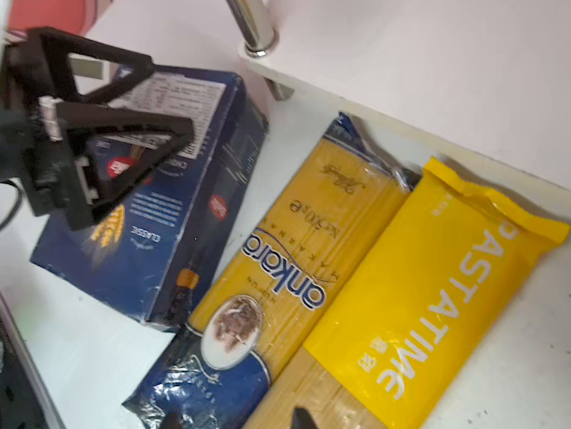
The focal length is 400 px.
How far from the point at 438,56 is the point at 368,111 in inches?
2.28

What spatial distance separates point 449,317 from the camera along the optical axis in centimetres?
27.8

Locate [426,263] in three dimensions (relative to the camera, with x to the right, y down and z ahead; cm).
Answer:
(9.4, 3.1, 29.3)

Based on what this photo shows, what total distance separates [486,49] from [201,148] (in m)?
0.210

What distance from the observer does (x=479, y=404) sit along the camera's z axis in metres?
0.268

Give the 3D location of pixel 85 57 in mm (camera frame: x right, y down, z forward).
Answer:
(-153, -111, 286)

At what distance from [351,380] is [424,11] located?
9.88 inches

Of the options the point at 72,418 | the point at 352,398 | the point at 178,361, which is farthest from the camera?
the point at 72,418

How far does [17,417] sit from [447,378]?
36.0 centimetres

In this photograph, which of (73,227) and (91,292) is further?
(91,292)

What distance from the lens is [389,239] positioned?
309mm

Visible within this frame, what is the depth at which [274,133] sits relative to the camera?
38.4 centimetres

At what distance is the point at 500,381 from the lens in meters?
0.269

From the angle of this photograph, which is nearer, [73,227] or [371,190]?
[73,227]

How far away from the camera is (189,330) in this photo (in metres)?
0.313

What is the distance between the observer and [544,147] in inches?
10.11

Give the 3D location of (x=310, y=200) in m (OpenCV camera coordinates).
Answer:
(0.017, -0.011, 0.326)

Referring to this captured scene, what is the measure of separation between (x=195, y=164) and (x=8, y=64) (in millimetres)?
139

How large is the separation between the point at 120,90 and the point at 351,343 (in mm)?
244

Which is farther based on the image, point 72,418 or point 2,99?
point 72,418

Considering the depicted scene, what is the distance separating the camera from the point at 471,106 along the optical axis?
10.87 inches

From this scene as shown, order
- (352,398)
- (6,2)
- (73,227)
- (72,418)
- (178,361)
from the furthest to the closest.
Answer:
(72,418)
(178,361)
(352,398)
(73,227)
(6,2)

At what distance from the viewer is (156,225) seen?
301 millimetres
